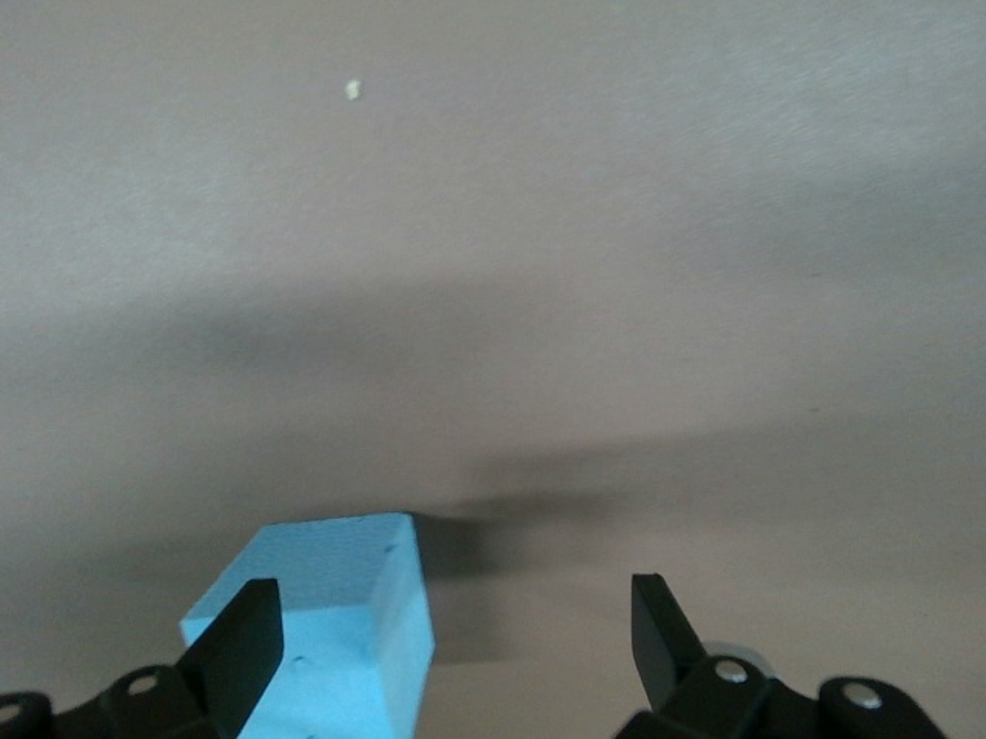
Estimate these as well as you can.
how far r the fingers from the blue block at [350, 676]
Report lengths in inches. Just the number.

1.7

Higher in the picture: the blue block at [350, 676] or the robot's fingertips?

the robot's fingertips

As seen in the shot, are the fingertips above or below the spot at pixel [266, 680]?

above

